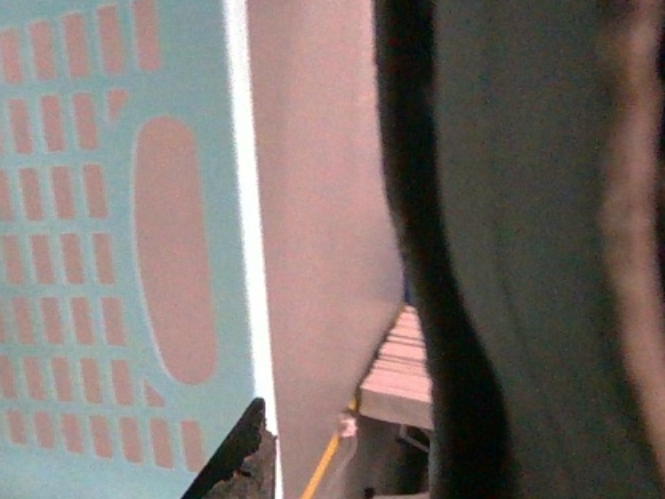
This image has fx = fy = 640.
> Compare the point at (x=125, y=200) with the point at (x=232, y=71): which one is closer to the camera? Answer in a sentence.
Looking at the point at (x=125, y=200) and the point at (x=232, y=71), what sits nearer the lens is the point at (x=232, y=71).
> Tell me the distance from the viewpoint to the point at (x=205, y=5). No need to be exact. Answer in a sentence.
In this image, the depth of the point at (x=205, y=5) is roughly 22 centimeters.
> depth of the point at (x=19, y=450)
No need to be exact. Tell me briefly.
The depth of the point at (x=19, y=450) is 29 centimeters.
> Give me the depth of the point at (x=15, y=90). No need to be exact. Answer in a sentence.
The distance between the lens and the point at (x=15, y=90) is 25 centimeters.
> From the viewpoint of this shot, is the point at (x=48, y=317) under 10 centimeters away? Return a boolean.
False
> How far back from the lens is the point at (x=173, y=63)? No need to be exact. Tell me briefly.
The depth of the point at (x=173, y=63) is 23 centimeters.
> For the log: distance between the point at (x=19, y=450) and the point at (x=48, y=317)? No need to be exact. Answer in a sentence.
The distance separating the point at (x=19, y=450) and the point at (x=48, y=317) is roughly 7 centimeters.
